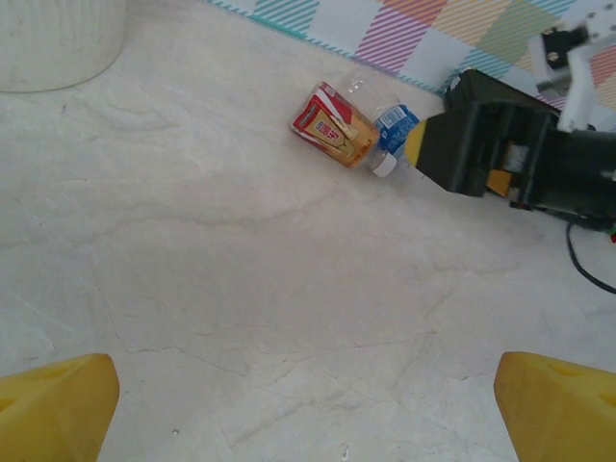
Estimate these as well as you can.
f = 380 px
How much reach is still needed along the approach axis to get level with the bottles seen at x=395, y=125? Answer in inches.
15.9
The gripper must shift which way to line up with the bottles seen at x=395, y=125, left or right?
right
